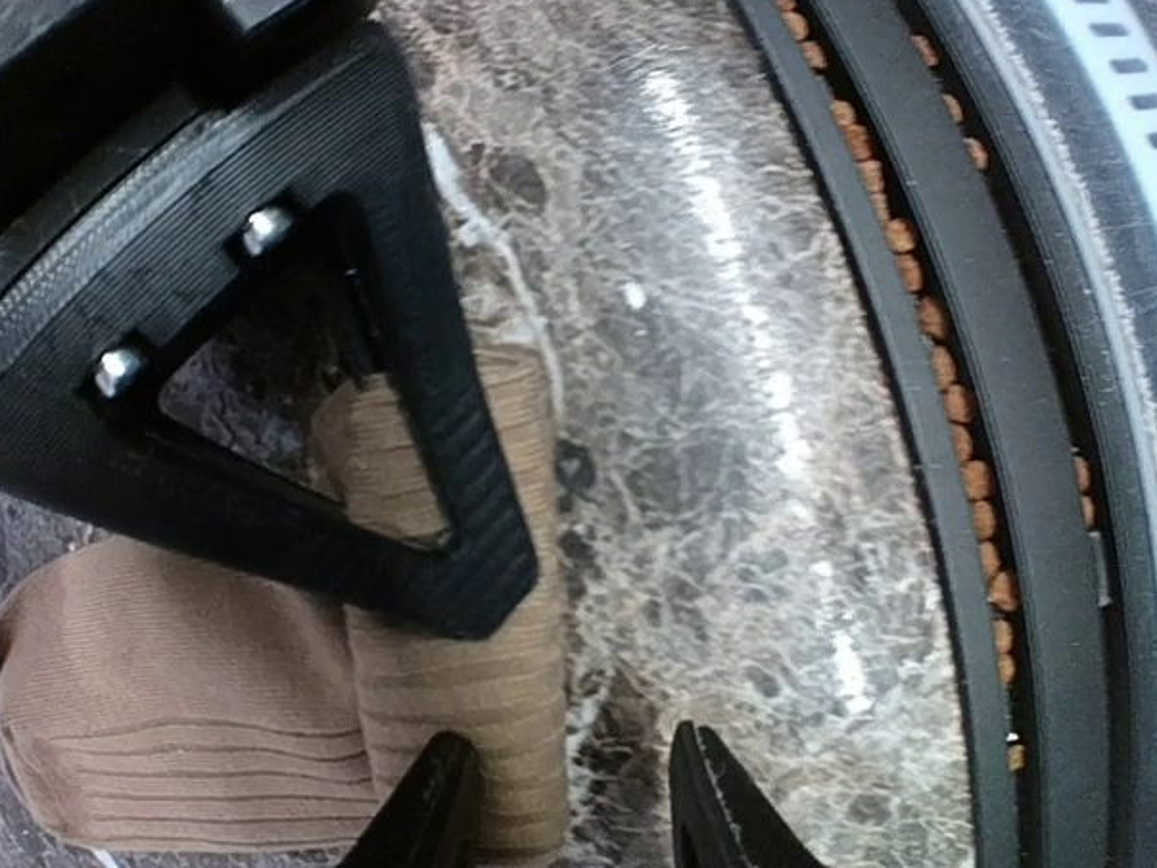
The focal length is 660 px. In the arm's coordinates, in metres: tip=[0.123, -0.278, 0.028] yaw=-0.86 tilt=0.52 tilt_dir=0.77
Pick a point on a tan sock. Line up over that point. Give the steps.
Tan sock: at (492, 690)
Going straight down, the gripper lands at: (576, 747)
Error right in the picture ≈ -0.012 m
Error up in the picture ≈ 0.013 m
Picture right, in the arm's axes = (cos(yaw), sin(yaw)) = (cos(-0.86), sin(-0.86)) = (0.652, -0.758)
Picture up, in the arm's axes = (-sin(yaw), cos(yaw)) = (0.758, 0.652)
Move = error right × picture right + error up × picture up = -0.012 × (0.652, -0.758) + 0.013 × (0.758, 0.652) = (0.002, 0.018) m
Goal = tip + move = (0.123, -0.278) + (0.002, 0.018) = (0.125, -0.260) m
Distance to move = √(0.002² + 0.018²) = 0.018 m
Lined up already (within 0.02 m)? 0.018 < 0.02, so yes
